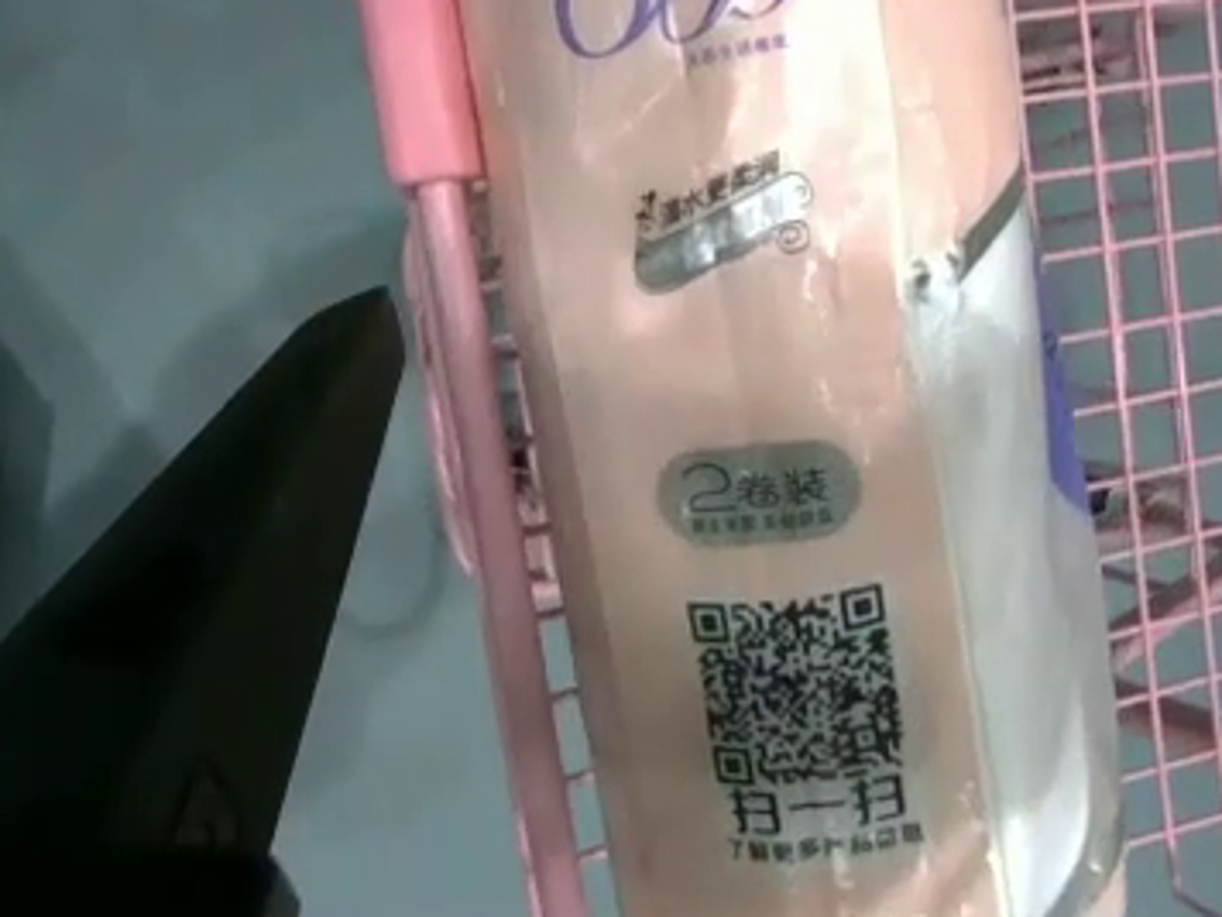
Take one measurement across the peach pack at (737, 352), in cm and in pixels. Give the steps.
Actual span ≈ 7.4 cm
Opposite edges: (523, 385), (1039, 306)
Apparent span = √((1039 - 523)² + (385 - 306)²) = 522 px
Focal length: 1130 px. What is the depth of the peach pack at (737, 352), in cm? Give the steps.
Distance from the camera = focal length · actual span / apparent span = 1130 · 7.4 / 522 = 16.0 cm
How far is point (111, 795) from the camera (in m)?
0.069
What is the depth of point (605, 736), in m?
0.160
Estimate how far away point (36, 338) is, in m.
0.801
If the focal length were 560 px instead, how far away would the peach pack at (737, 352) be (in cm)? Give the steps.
Distance from the camera = focal length · actual span / apparent span = 560 · 7.4 / 522 = 7.9 cm
